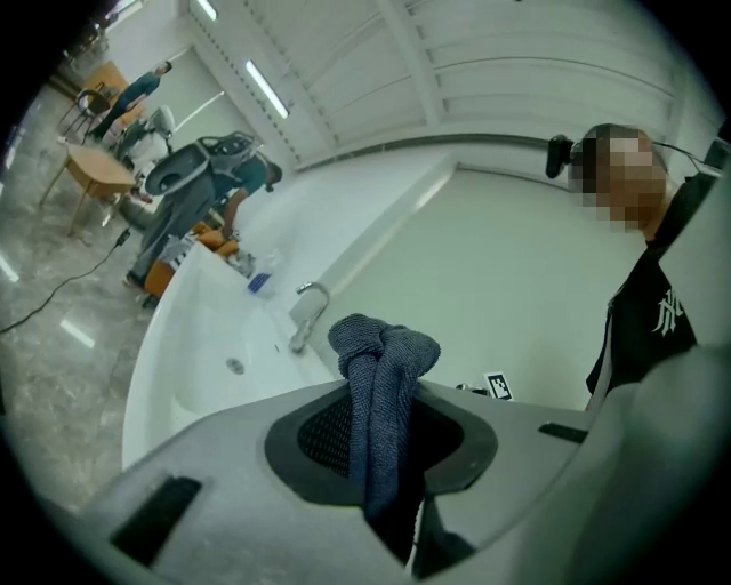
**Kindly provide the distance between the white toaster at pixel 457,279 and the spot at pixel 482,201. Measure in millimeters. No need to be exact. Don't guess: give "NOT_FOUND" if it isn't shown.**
NOT_FOUND

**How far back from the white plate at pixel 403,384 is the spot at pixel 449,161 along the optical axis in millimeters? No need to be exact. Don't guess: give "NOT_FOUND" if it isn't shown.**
NOT_FOUND

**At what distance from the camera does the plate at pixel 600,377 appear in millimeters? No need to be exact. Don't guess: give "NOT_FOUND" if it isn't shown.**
NOT_FOUND

